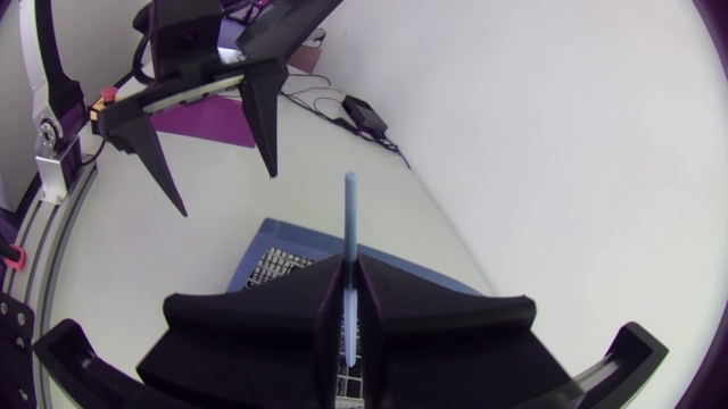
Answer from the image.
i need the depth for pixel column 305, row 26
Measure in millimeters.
670 mm.
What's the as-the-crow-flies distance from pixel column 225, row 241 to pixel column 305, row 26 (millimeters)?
667 mm.
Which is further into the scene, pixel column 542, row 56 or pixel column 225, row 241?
Pixel column 542, row 56.
